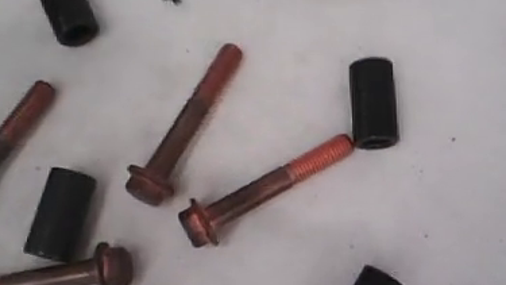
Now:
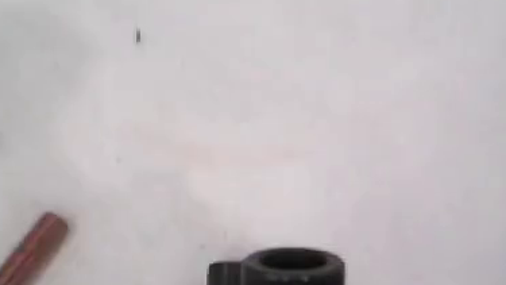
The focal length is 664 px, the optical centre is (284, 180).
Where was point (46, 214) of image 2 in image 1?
[226, 44]
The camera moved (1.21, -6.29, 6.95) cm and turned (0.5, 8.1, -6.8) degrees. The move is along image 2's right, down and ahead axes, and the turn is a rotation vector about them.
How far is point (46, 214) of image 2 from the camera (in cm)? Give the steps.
Same point in image 1: (226, 44)
Lens distortion: small
With the camera's turn undone = (226, 44) rotated by (-0.5, -8.1, 6.8) degrees = (147, 36)
Parallax in y = 36 − 214 = -178 px
Pixels from centre = 36 − 180 = -144 px
Depth = (focal length × move down − pixels from centre × move ahead) ÷ parallax = (664 × (-6.29) − (-144) × 6.95) ÷ (-178) = (-4176.56 − (-1000.8)) ÷ (-178) = -3175.76 ÷ (-178) = 17.8 cm
